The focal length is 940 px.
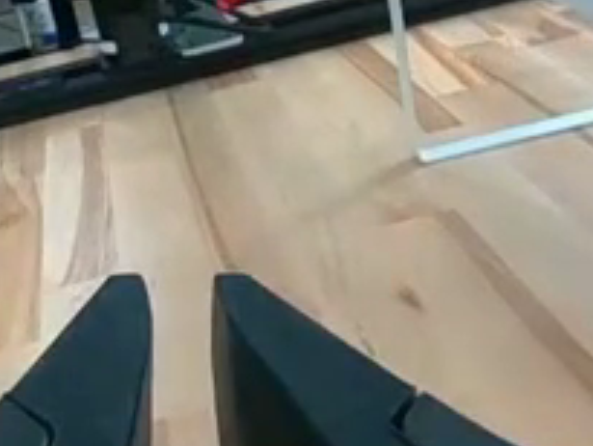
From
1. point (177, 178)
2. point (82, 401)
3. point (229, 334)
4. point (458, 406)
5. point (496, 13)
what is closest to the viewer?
point (82, 401)

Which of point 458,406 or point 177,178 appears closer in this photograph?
point 458,406

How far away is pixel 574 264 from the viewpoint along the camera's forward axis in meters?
0.455

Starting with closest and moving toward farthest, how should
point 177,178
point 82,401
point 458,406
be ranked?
1. point 82,401
2. point 458,406
3. point 177,178

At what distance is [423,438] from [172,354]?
0.369m

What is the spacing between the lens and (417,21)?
79.8cm

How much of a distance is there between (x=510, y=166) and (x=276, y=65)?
0.272 meters

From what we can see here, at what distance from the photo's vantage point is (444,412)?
0.077m

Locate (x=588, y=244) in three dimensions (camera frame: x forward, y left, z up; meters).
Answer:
(0.468, -0.131, -0.009)

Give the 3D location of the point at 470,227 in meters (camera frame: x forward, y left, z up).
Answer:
(0.496, -0.083, -0.001)

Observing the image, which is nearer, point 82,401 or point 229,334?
point 82,401

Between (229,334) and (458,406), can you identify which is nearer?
(229,334)

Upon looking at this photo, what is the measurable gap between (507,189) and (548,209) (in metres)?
0.030

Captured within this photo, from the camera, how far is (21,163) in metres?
0.665

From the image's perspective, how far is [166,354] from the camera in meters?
0.433

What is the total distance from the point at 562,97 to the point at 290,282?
0.244 m

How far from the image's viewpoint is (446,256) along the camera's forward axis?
0.474 meters

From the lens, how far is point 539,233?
0.482 meters

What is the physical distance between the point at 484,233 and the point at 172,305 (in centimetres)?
15.7

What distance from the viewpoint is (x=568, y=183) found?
52.1cm

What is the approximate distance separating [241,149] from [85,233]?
0.129 meters

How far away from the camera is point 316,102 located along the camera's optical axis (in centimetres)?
67.5

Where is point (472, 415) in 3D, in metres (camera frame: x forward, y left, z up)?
(0.375, -0.063, -0.071)
